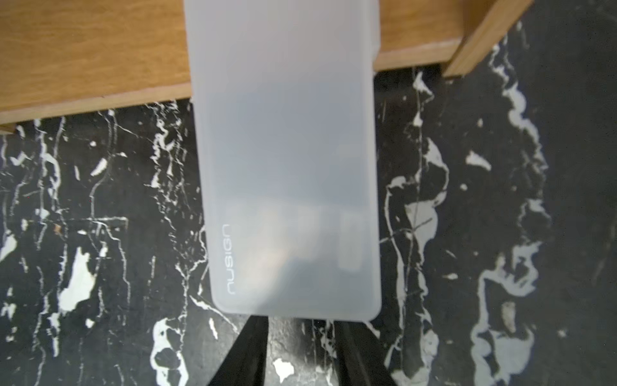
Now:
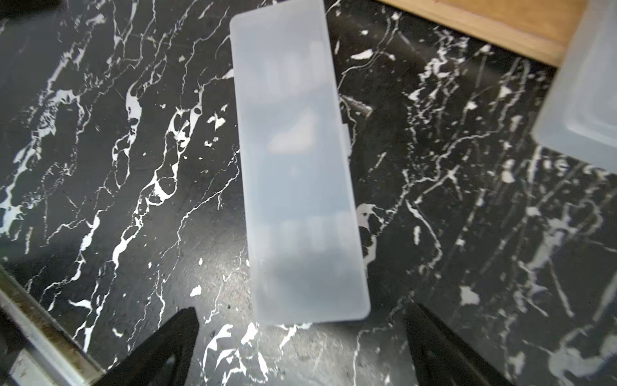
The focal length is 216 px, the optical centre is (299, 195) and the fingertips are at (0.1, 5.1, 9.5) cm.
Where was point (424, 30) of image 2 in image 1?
[138, 111]
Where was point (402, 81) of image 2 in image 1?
[141, 174]
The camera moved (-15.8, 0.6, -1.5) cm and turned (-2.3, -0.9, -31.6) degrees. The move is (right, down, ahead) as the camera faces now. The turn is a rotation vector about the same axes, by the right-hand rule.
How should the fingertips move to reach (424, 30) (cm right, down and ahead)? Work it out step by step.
In image 1: (138, 111)
Lens distortion: small
Corrected for the turn = (138, 111) rotated by (2.3, 0.9, 31.6) degrees = (210, 29)
Shift in x = 210 − 424 = -214 px
Pixels from centre = 210 − 299 = -89 px
Depth = (focal length × move right − pixels from centre × move ahead) / shift = (216 × (-15.8) − (-89) × (-1.5)) / (-214) = (-3412.8 − 133.5) / (-214) = -3546.3 / (-214) = 16.6 cm
Right of the camera ≈ 9.6 cm
Down from the camera ≈ -11.9 cm
From the fingertips = (right, down, depth) − fingertips = (9.6, -11.9, 16.6) − (0.1, 5.1, 9.5) = (9.5, -17.0, 7.1) cm
Between the fingers? no
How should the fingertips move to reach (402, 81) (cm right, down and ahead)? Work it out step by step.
In image 1: (141, 174)
Lens distortion: small
Corrected for the turn = (141, 174) rotated by (2.3, 0.9, 31.6) degrees = (181, 87)
Shift in x = 181 − 402 = -221 px
Pixels from centre = 181 − 299 = -118 px
Depth = (focal length × move right − pixels from centre × move ahead) / shift = (216 × (-15.8) − (-118) × (-1.5)) / (-221) = (-3412.8 − 177) / (-221) = -3589.8 / (-221) = 16.2 cm
Right of the camera ≈ 7.7 cm
Down from the camera ≈ -7.9 cm
From the fingertips = (right, down, depth) − fingertips = (7.7, -7.9, 16.2) − (0.1, 5.1, 9.5) = (7.6, -13.0, 6.7) cm
Between the fingers? no
